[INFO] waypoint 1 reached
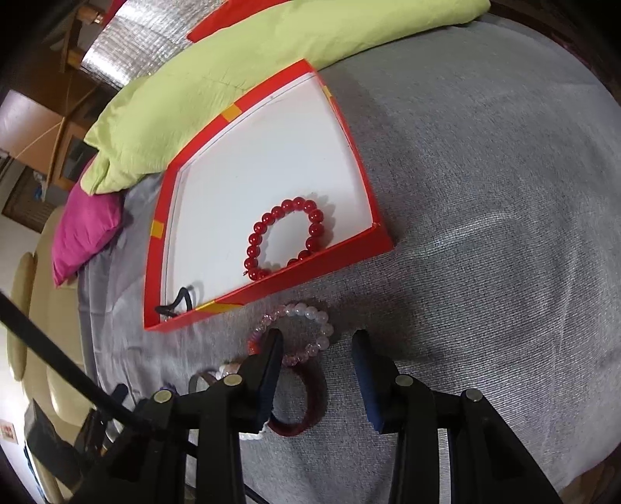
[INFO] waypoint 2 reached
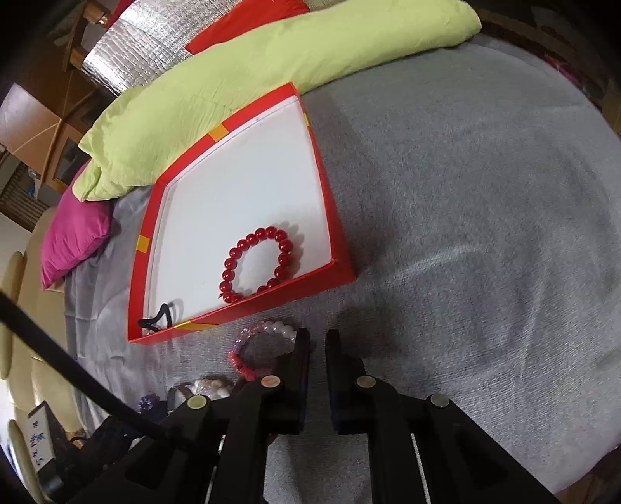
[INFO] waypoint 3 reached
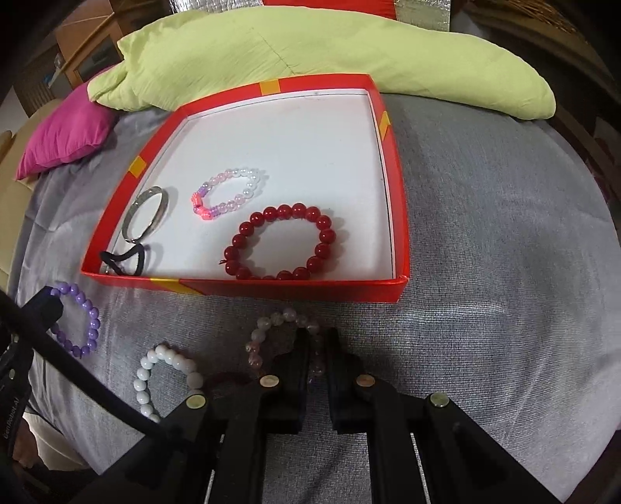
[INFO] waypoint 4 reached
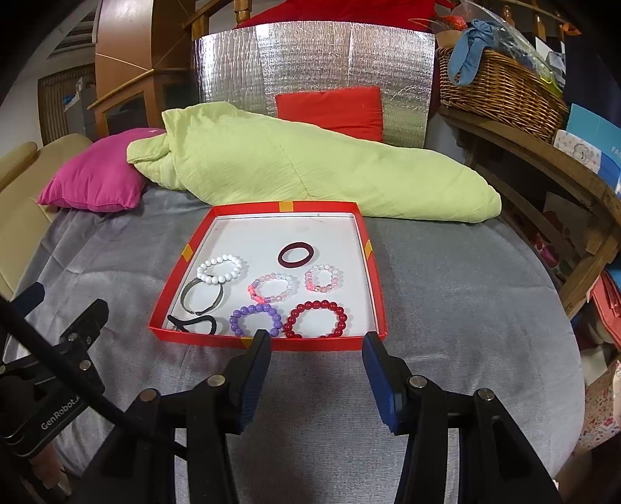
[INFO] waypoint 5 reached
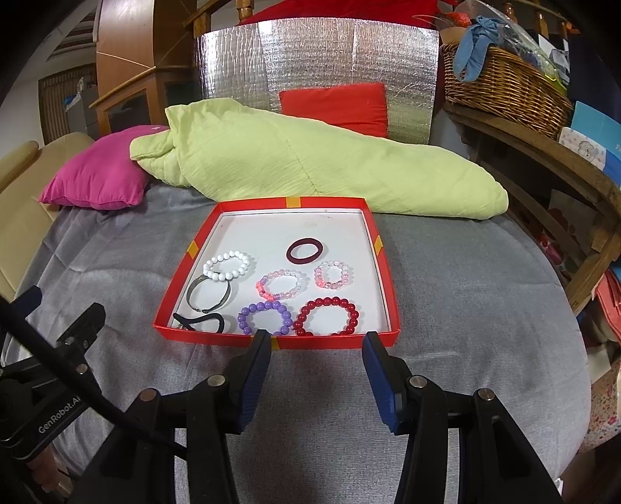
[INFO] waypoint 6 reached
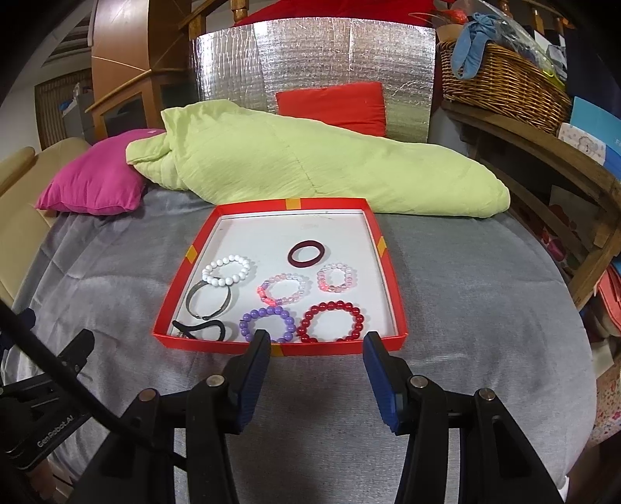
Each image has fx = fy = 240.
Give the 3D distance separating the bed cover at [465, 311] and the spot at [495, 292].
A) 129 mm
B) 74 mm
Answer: B
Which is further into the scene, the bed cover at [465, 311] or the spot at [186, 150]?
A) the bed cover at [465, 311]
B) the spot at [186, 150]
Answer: B
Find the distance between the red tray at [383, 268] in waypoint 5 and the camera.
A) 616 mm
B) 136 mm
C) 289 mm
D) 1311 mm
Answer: C
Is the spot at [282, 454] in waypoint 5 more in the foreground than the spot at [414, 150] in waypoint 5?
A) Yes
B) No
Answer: A
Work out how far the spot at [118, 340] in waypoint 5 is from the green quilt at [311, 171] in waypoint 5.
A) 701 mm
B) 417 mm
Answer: B
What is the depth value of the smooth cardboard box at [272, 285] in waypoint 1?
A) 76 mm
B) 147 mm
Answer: B
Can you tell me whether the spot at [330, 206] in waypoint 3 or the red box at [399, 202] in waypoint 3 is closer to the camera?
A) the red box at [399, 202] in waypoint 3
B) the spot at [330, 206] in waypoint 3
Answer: A
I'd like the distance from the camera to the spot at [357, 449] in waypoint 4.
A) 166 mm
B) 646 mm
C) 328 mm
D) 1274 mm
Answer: A
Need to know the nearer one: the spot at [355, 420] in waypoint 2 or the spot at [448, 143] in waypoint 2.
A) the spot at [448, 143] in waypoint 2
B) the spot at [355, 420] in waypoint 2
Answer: B
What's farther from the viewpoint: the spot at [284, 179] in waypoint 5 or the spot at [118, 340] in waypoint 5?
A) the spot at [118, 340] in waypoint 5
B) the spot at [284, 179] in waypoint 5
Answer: B
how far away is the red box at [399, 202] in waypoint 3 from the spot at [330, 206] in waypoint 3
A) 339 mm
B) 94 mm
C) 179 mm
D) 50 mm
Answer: D
